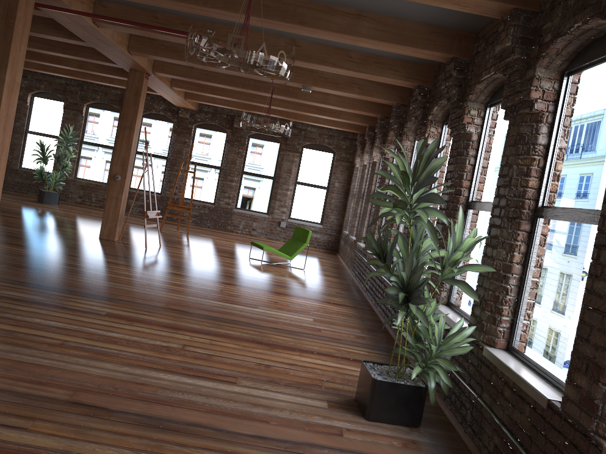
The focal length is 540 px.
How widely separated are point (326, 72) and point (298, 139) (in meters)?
6.16

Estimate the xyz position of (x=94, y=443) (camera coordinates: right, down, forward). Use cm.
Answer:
(-111, 116, 294)

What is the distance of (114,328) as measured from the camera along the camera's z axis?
16.1 ft

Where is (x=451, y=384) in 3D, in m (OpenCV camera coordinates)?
(1.03, 1.09, 3.80)

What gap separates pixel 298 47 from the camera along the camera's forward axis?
21.9 feet

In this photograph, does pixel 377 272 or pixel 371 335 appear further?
pixel 371 335

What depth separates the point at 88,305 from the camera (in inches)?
215

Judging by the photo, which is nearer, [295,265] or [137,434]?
[137,434]

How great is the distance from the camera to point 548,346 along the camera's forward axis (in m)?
3.37

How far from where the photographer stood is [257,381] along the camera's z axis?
169 inches

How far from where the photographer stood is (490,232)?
4.14 metres

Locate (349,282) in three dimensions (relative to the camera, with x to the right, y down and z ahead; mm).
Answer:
(867, 1036, 10169)

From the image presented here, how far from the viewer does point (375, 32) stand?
5256mm

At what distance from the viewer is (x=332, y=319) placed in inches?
272

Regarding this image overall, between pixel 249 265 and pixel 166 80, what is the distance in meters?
4.08

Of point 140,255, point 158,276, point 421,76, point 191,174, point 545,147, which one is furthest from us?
point 191,174

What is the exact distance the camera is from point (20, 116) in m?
14.3

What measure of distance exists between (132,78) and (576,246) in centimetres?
831

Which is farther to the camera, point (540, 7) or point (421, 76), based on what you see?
point (421, 76)

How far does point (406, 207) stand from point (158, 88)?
8754 mm

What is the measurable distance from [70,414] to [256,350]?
206 cm

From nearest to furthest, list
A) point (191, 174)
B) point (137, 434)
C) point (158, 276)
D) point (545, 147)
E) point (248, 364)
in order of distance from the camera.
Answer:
1. point (137, 434)
2. point (545, 147)
3. point (248, 364)
4. point (158, 276)
5. point (191, 174)

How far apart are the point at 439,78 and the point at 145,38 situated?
4468mm
